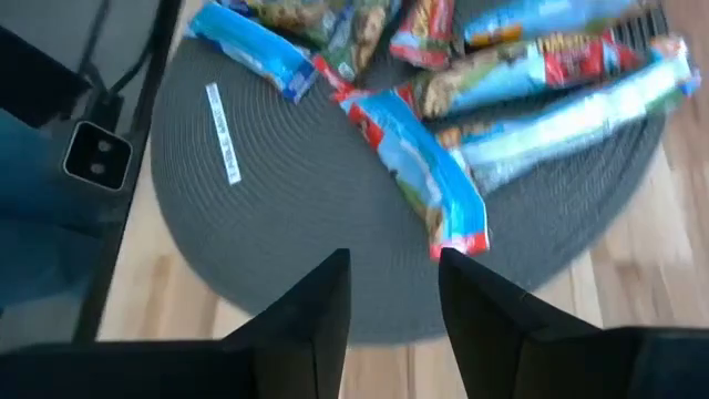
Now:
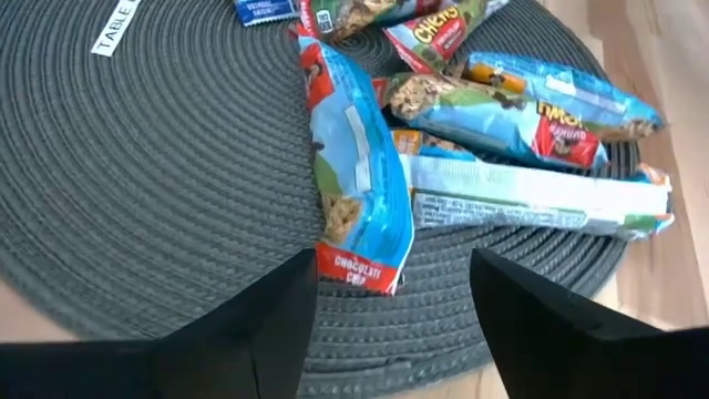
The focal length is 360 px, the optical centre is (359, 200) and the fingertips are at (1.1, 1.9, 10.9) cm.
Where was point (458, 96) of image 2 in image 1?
[470, 78]
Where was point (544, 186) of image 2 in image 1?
[564, 123]
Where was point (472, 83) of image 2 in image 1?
[477, 57]
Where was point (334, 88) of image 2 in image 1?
[382, 131]
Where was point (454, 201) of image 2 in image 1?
[502, 163]
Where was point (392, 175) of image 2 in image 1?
[452, 177]
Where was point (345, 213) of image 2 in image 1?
[435, 218]
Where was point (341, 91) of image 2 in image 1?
[389, 131]
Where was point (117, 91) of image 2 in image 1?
[260, 200]
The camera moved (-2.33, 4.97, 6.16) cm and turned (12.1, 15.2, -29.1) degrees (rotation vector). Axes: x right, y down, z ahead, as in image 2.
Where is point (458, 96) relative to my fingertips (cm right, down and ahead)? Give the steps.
Match in image 1: (470, 78)
Lens distortion: small
Without the rotation = (470, 78) rotated by (-12.1, -15.2, 29.1) degrees = (395, 200)
Shift in y = 200 - 96 = 104 px
Pixels from centre = 200 - 200 = 0 px
Depth = (focal length * move down - pixels from centre * move ahead) / shift = (360 * 4.97 - 0 * 6.16) / 104 = (1789.2 - 0) / 104 = 1789.2 / 104 = 17.2 cm
Right of the camera = (x - centre x) * depth / focal length = (458 - 359) * 17.2 / 360 = 4.7 cm
Down from the camera = (y - centre y) * depth / focal length = (96 - 200) * 17.2 / 360 = -5.0 cm
Offset = (right, down, depth) - fingertips = (4.7, -5.0, 17.2) - (1.1, 1.9, 10.9) = (3.6, -6.9, 6.3) cm
Is that point where the fingertips would close? no
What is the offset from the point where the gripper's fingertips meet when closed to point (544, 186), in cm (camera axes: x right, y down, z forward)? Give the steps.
Match in image 1: (564, 123)
Lens distortion: small
Without the rotation = (564, 123) rotated by (-12.1, -15.2, 29.1) degrees = (448, 277)
Shift in x = 448 - 544 = -96 px
Pixels from centre = 448 - 359 = 89 px
Depth = (focal length * move right - pixels from centre * move ahead) / shift = (360 * (-2.33) - 89 * 6.16) / (-96) = (-838.8 - 548.24) / (-96) = -1387.04 / (-96) = 14.4 cm
Right of the camera = (x - centre x) * depth / focal length = (544 - 359) * 14.4 / 360 = 7.4 cm
Down from the camera = (y - centre y) * depth / focal length = (186 - 200) * 14.4 / 360 = -0.6 cm
Offset = (right, down, depth) - fingertips = (7.4, -0.6, 14.4) - (1.1, 1.9, 10.9) = (6.3, -2.5, 3.5) cm
Is that point where the fingertips would close? no
